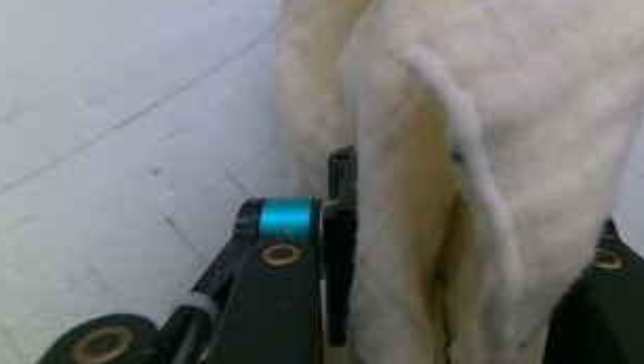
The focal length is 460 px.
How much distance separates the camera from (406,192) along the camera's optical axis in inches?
2.50

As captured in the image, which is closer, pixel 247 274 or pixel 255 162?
pixel 247 274

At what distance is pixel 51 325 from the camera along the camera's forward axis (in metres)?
0.108

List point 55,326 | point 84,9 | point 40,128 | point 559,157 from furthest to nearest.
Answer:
point 84,9 > point 40,128 > point 55,326 > point 559,157

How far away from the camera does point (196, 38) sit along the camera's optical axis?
153 millimetres

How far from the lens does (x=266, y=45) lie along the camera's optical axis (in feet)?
0.505

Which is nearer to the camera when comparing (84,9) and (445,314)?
(445,314)

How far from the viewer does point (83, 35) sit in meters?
0.149

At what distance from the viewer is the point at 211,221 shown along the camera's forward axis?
12.3 centimetres

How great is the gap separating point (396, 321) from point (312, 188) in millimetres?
46

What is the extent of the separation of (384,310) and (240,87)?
0.097 meters

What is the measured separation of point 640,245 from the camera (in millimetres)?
128

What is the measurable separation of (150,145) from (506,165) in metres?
0.105

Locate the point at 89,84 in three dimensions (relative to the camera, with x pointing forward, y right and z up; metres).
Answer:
(0.140, -0.068, 0.029)

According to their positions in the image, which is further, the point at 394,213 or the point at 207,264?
the point at 207,264

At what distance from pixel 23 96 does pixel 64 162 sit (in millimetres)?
27

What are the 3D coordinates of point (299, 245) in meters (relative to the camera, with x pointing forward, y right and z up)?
(0.075, -0.003, -0.010)

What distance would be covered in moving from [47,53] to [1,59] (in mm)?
12

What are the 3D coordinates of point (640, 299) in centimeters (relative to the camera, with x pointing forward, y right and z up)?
(5.7, 4.3, -1.6)

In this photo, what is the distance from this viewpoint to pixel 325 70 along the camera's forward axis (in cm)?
10.8

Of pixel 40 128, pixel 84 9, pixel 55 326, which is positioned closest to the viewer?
pixel 55 326

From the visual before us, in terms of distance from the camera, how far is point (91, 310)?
0.110 metres
